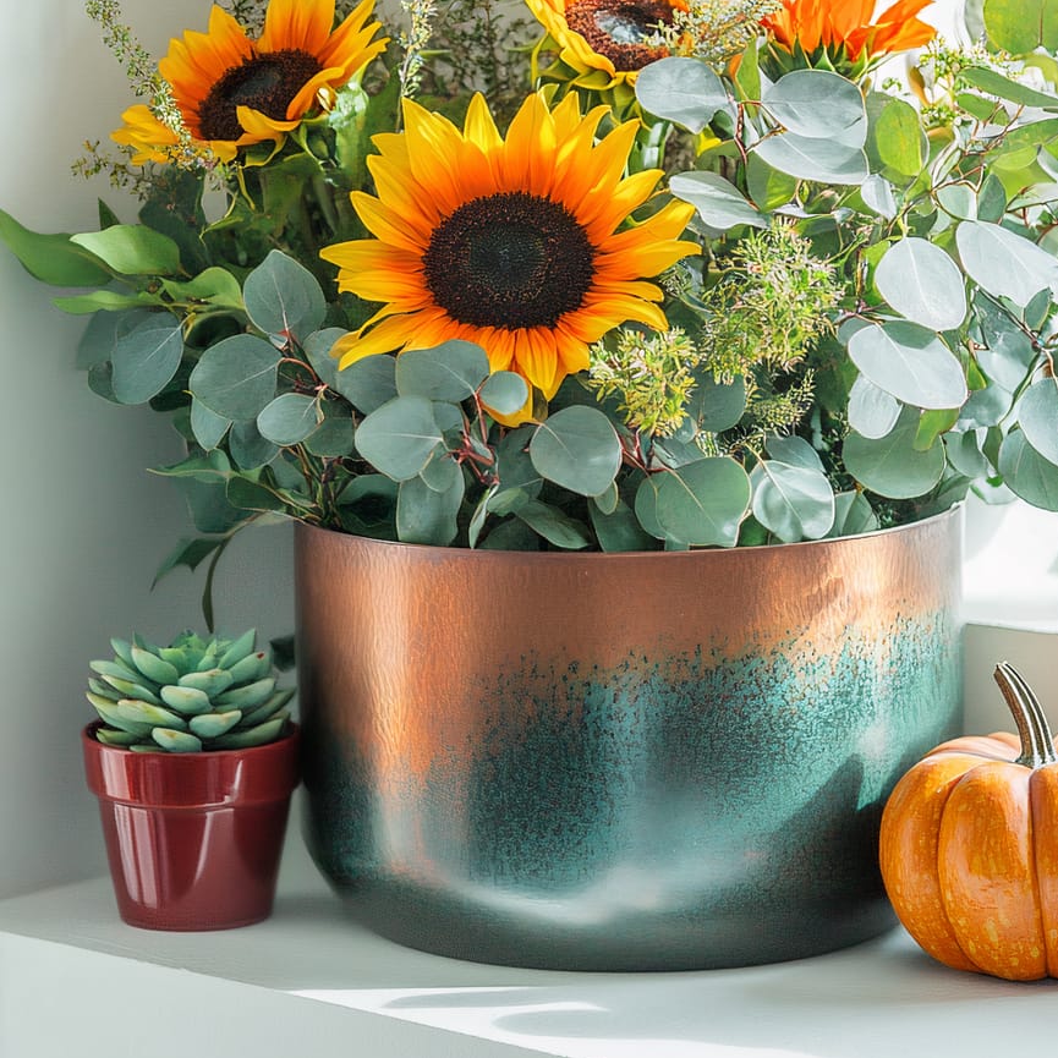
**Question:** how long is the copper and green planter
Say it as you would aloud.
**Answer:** Two hundred forty-six millimetres

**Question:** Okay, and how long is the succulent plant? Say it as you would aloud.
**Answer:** Eighty-one millimetres

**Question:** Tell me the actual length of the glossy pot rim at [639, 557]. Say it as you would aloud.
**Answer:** Two hundred fifty-three millimetres

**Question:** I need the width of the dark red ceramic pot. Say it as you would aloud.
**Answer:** Seventy-three millimetres

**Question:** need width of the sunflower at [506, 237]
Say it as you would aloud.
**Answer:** One hundred thirty-one millimetres

